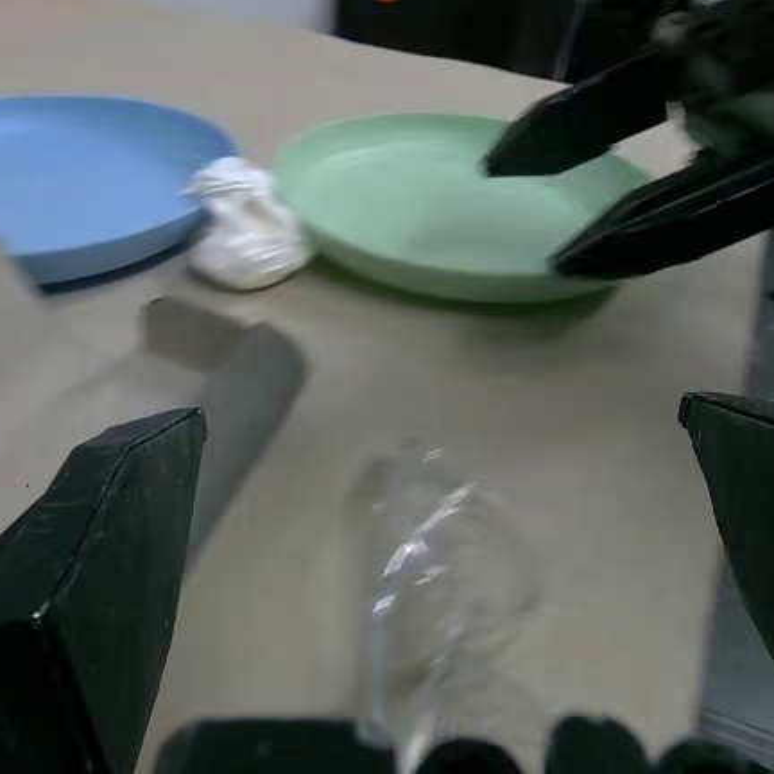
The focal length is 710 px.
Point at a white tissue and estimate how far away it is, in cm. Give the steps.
Location: (255, 246)
Edge pixels: (190, 259), (279, 201)
Apparent span = sqrt((279 - 190)**2 + (259 - 201)**2) = 106 px
True span ~ 4.5 cm
Depth = focal length * true span / apparent span = 710 * 4.5 / 106 = 30.1 cm
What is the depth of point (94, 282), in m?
0.282
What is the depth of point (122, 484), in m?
0.073
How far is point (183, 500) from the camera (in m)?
0.093
